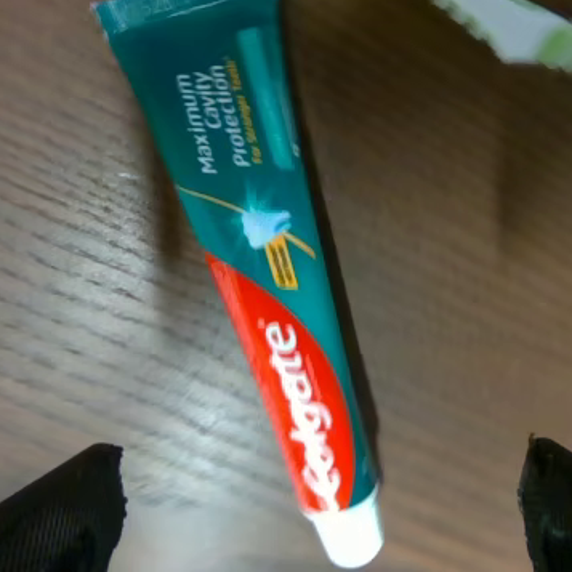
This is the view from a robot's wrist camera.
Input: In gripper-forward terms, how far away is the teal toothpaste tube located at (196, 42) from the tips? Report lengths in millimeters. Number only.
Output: 41
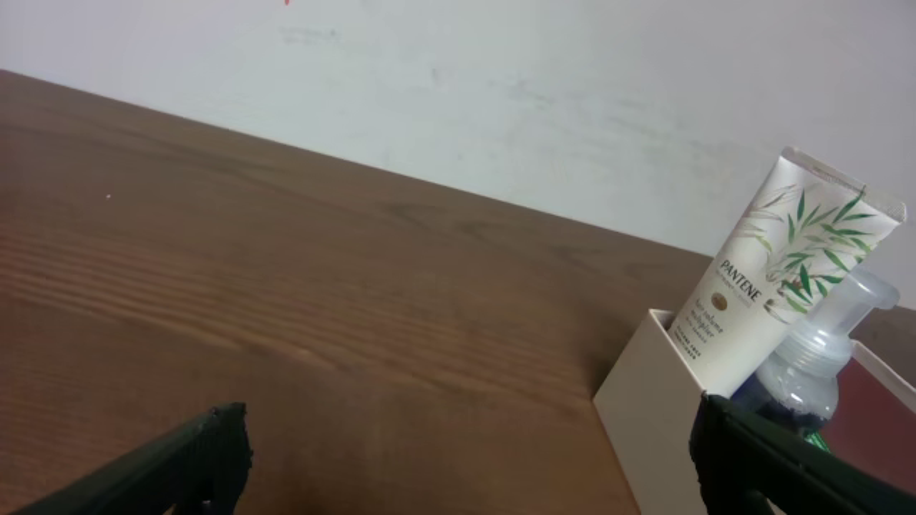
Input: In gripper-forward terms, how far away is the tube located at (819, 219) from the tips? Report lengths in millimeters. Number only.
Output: 136
